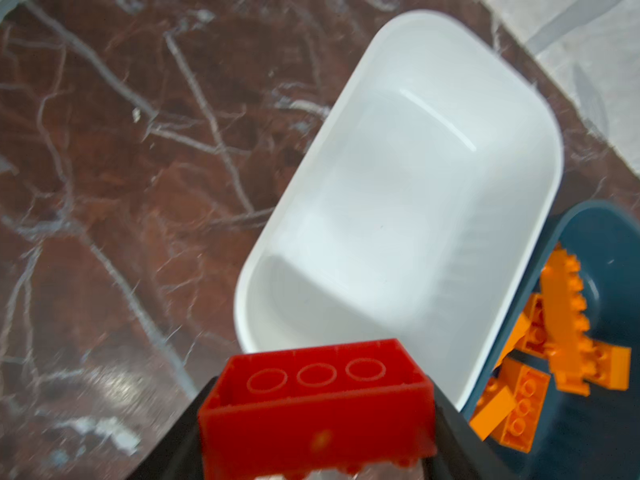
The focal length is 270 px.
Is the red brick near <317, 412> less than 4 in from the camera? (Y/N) Y
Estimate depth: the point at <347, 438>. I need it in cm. 6.9 cm
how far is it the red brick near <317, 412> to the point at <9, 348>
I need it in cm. 23.7 cm
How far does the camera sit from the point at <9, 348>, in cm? 18.1 cm
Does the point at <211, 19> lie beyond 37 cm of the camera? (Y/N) N
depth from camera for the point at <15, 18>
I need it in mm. 186 mm
